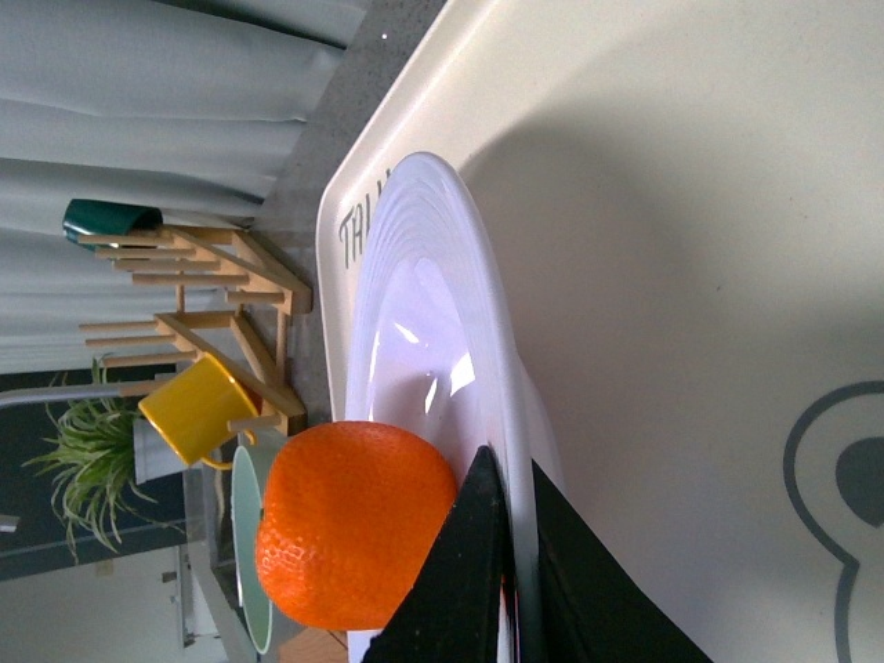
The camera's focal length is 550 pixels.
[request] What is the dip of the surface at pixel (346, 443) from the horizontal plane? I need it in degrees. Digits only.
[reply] 79
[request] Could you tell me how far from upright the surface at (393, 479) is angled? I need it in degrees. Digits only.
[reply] 6
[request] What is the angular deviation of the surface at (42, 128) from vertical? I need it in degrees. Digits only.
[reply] 4
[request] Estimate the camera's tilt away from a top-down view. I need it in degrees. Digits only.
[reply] 62
